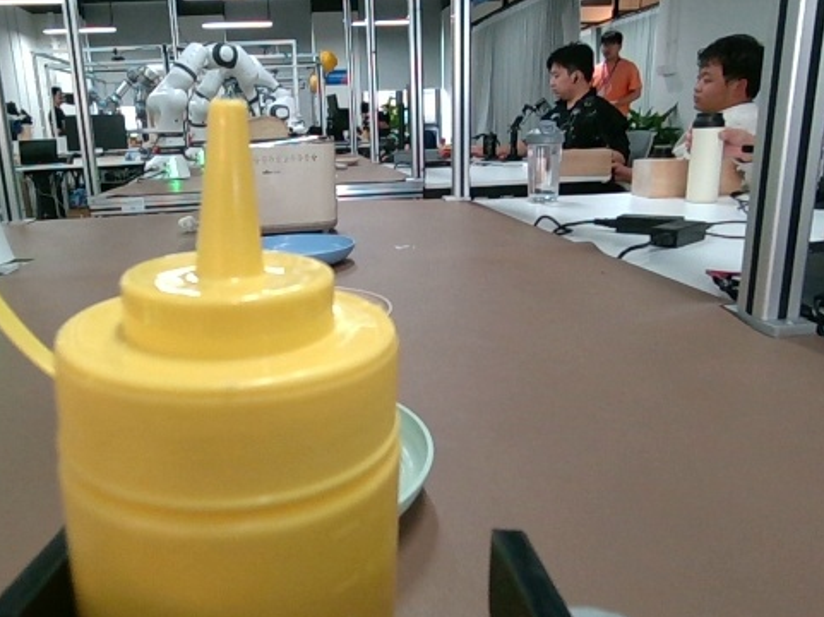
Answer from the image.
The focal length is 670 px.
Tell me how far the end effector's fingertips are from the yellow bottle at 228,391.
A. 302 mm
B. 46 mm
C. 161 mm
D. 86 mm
D
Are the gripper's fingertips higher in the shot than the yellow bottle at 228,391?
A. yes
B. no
B
